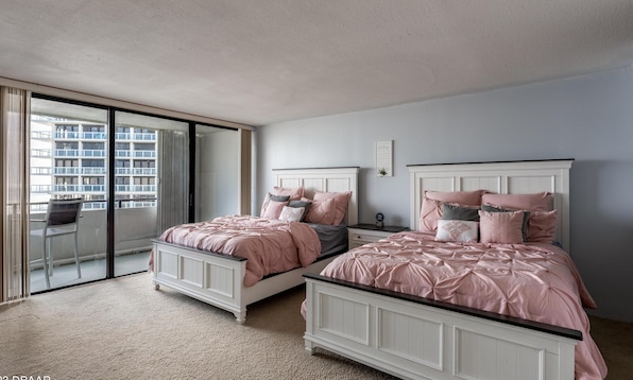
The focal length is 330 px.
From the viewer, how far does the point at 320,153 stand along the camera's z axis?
521 centimetres

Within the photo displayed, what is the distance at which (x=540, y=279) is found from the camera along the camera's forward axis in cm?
182

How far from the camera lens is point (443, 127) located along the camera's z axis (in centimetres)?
409

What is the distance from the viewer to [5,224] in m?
3.30

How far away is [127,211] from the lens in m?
4.55

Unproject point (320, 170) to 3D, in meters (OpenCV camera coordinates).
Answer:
(0.05, -0.30, 5.05)

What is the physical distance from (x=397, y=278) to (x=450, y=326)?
1.35 ft

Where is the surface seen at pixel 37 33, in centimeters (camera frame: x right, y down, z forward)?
(-200, -112, 236)

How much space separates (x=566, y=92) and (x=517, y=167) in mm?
857

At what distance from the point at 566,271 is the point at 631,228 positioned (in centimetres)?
151

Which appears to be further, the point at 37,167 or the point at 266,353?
the point at 37,167

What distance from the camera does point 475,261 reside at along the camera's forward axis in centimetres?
226

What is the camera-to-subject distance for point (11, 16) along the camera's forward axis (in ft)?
6.98

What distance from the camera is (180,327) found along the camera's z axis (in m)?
2.89

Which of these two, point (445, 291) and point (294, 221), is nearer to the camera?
point (445, 291)

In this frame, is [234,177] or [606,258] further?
[234,177]

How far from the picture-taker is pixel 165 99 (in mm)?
4155

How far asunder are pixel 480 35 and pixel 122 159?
4.34 m

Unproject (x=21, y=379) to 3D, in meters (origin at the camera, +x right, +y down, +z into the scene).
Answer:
(-1.91, 1.23, 2.09)

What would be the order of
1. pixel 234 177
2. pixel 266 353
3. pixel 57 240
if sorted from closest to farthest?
pixel 266 353, pixel 57 240, pixel 234 177

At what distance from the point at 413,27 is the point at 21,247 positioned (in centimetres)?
429

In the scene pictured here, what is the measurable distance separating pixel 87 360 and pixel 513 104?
4552 millimetres

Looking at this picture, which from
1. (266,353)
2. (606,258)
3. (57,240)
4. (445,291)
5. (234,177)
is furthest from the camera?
(234,177)
